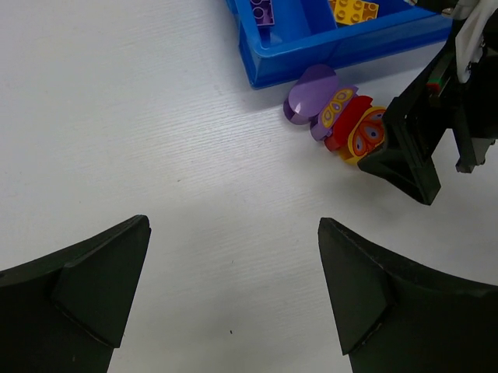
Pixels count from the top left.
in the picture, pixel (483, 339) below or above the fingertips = below
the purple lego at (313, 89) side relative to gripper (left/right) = right
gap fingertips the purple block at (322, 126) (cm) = 21.2
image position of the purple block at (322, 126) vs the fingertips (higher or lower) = higher
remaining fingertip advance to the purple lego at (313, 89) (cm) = 20.4
